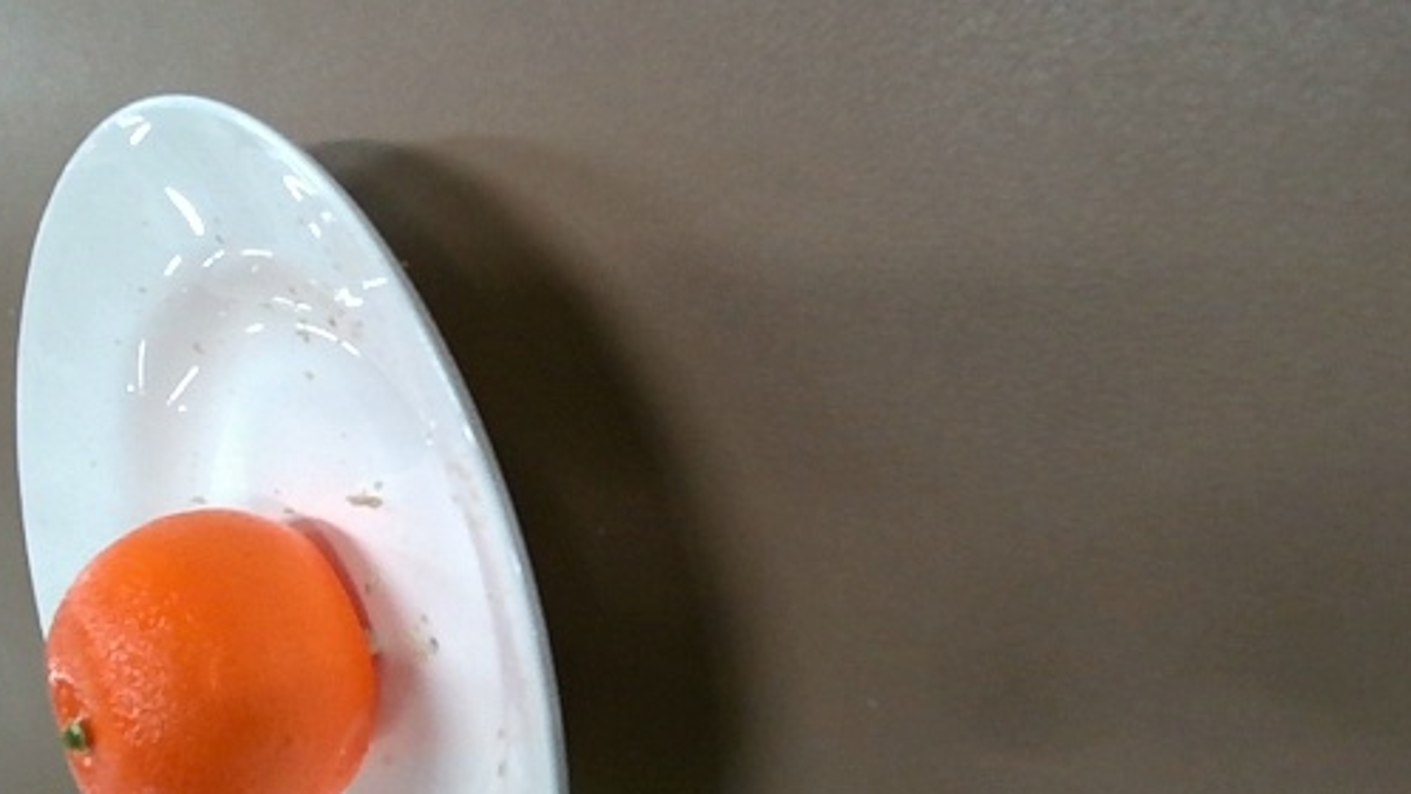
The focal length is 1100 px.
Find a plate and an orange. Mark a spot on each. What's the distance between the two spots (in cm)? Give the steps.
Plate: pixel (230, 347), depth ≈ 25.6 cm
Orange: pixel (213, 687), depth ≈ 20.9 cm
Offset across the image ≈ 7.0 cm
Depth offset = 25.6 - 20.9 = 4.7 cm
Total distance = sqrt(offset across the image^2 + depth offset^2) = sqrt(7.0^2 + 4.7^2) = 8.4 cm
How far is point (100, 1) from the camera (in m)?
0.300
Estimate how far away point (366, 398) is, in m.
0.227
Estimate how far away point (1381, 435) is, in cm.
10.9
